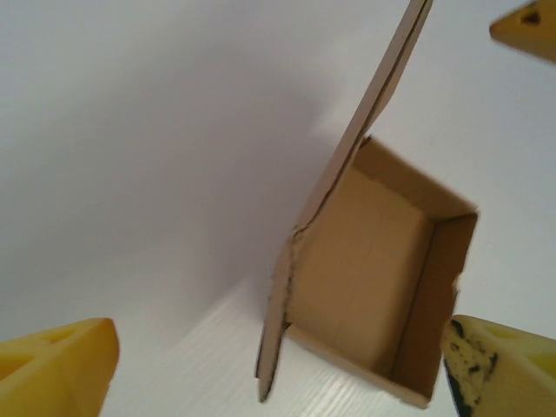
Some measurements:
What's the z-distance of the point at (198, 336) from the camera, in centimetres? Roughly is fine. around 21 centimetres
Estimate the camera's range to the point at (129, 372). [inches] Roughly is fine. around 8 inches
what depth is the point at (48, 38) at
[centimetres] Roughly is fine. around 23 centimetres
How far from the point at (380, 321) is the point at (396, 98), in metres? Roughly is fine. around 0.20 metres
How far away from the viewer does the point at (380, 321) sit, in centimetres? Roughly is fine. around 25 centimetres
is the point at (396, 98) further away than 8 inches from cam yes
